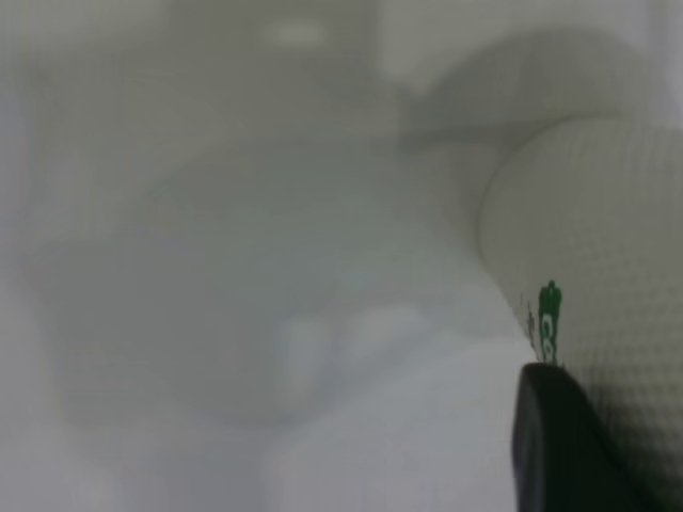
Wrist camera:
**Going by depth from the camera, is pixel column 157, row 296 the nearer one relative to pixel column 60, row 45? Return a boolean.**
False

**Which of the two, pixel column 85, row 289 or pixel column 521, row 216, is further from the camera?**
Pixel column 85, row 289 is deeper.

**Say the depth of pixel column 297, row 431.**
Depth: 22.9 centimetres.

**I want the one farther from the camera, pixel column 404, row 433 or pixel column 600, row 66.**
Pixel column 404, row 433 is farther.

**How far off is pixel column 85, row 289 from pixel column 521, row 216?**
It comes to 12.4 centimetres.

